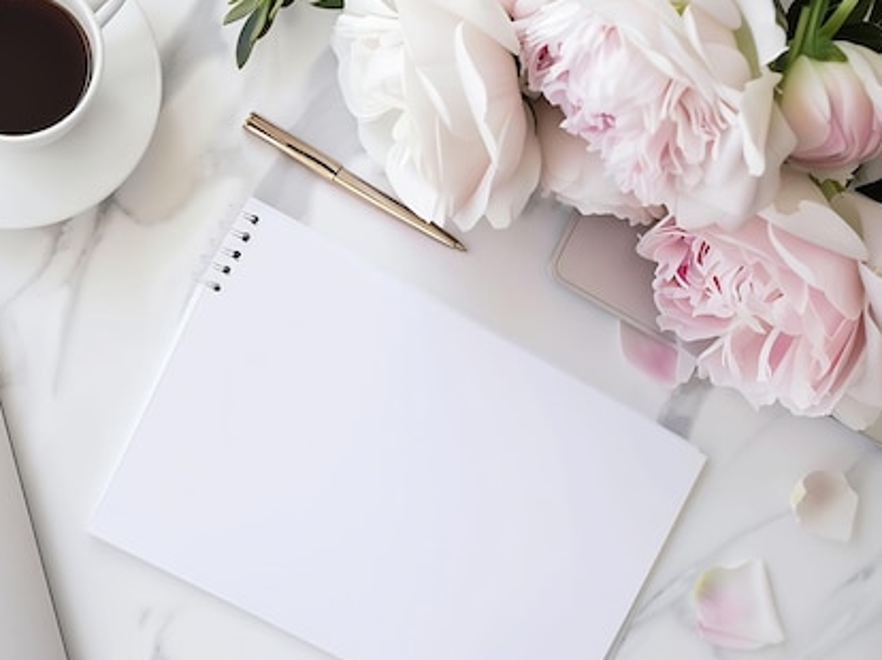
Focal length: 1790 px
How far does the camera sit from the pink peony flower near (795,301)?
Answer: 84.2 cm
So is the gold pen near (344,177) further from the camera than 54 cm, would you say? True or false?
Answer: true
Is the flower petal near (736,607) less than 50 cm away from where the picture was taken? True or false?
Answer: false
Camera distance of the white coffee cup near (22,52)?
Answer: 99.1 cm
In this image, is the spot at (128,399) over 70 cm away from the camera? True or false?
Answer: true
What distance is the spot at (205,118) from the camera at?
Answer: 104.2 cm
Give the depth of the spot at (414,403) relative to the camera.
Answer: 103.3 cm
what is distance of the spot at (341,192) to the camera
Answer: 104.1 cm
